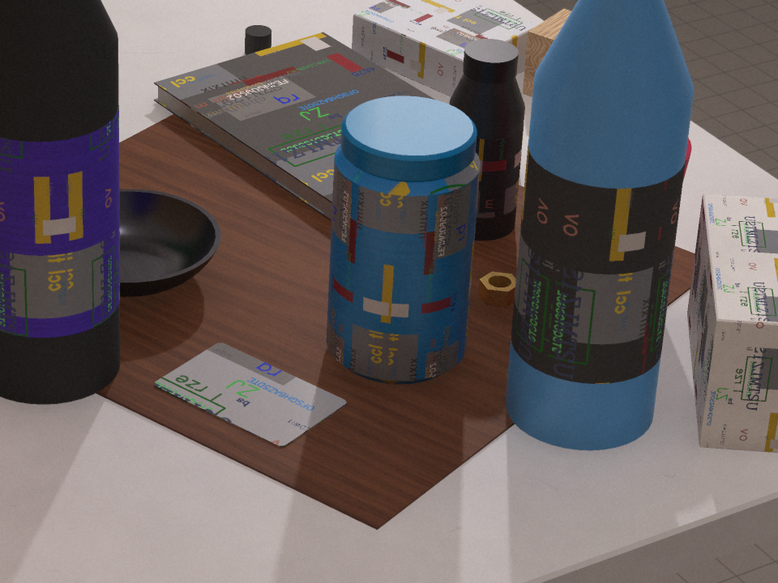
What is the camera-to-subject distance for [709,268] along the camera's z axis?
51.04 inches

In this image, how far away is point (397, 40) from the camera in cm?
161.7

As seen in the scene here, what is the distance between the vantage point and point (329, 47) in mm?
1625

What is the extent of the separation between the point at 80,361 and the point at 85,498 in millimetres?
87

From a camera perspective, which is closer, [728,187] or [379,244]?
[379,244]

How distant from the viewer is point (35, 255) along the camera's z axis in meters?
1.243

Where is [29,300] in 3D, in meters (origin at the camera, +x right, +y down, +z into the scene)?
(-0.177, 0.004, 1.256)

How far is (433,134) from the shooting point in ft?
4.164

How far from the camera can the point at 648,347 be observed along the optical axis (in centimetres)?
126.0

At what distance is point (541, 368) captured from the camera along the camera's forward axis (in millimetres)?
1262

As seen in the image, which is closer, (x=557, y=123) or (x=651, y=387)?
(x=557, y=123)

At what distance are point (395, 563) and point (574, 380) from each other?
13.7 cm

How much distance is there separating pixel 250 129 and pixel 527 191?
33.1cm

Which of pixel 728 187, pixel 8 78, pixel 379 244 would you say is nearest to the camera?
pixel 8 78

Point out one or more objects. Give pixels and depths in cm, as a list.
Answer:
- cap (257, 39): 163.0 cm
- jar (402, 239): 126.8 cm

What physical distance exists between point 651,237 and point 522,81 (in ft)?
1.389

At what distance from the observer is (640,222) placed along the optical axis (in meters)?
1.212

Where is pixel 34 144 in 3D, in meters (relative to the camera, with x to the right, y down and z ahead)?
(-0.168, -0.070, 1.211)
